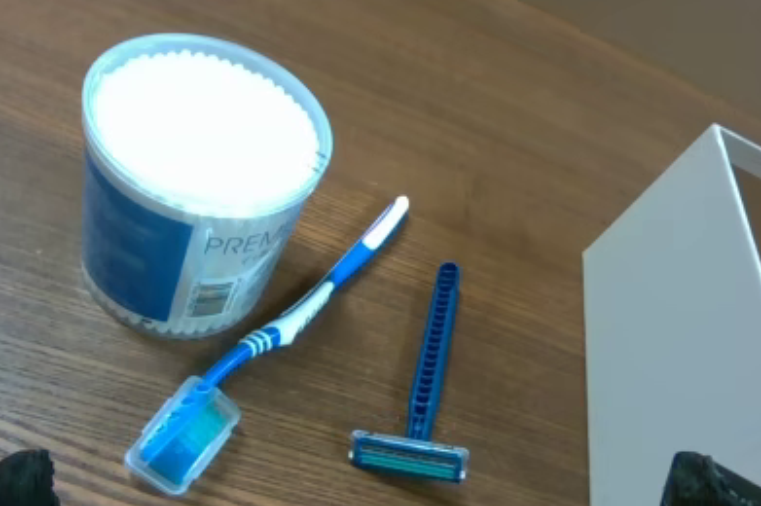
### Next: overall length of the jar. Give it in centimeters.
Around 10.9 centimeters

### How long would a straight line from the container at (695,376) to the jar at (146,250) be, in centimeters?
Around 20.5 centimeters

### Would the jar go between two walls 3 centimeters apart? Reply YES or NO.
NO

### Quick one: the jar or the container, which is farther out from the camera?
The container

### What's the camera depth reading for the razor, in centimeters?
Around 27.6 centimeters

